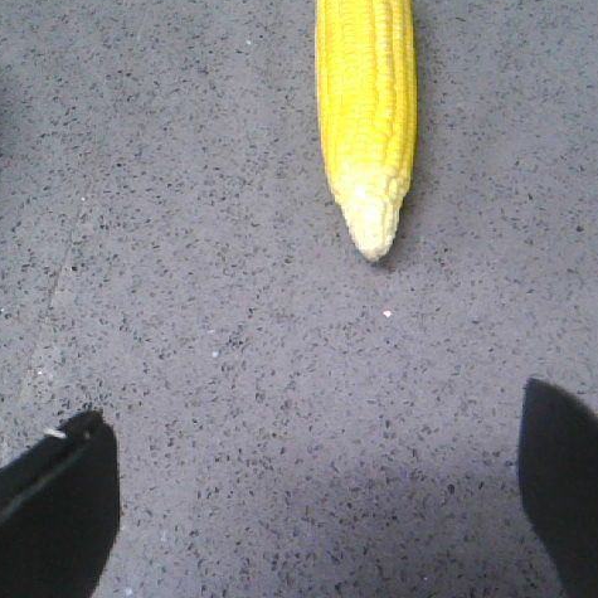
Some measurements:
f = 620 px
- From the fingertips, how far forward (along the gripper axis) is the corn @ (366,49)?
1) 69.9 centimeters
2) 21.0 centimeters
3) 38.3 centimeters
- 2
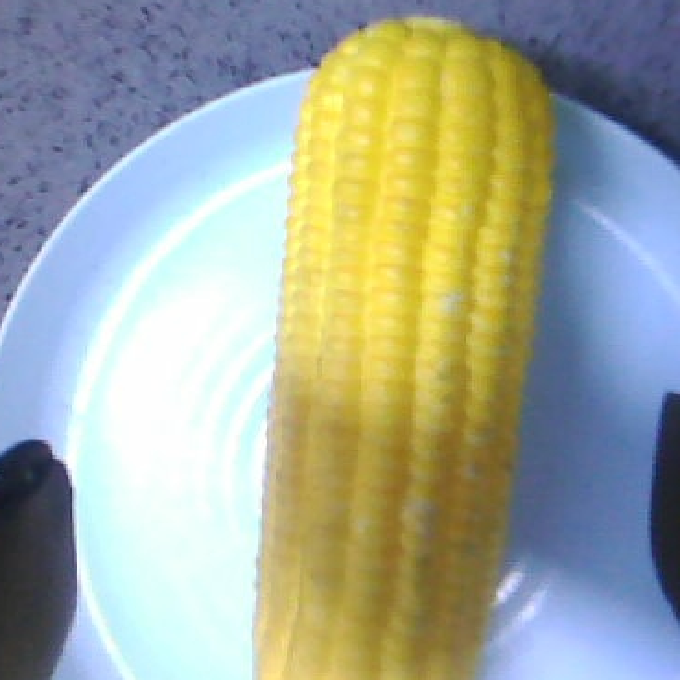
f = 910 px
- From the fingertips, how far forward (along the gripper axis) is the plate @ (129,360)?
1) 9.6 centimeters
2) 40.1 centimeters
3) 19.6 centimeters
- 1
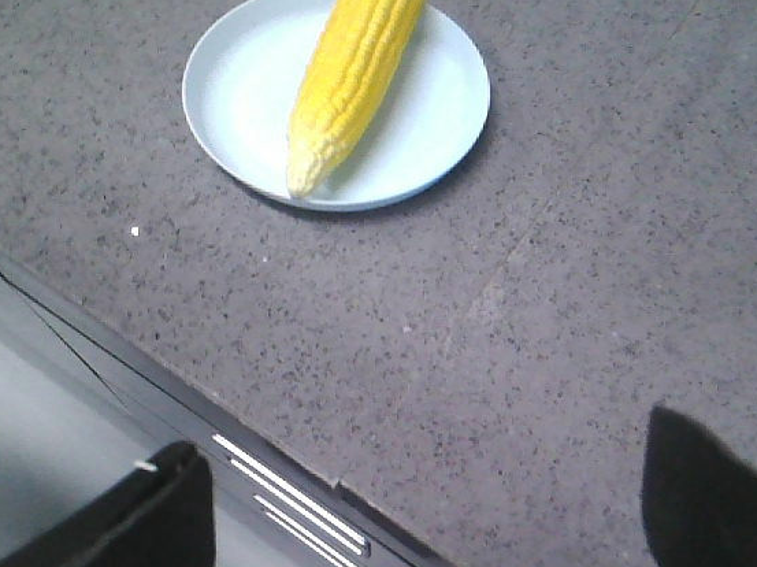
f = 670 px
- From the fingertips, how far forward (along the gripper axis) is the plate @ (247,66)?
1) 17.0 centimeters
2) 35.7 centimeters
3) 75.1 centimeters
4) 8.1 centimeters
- 2
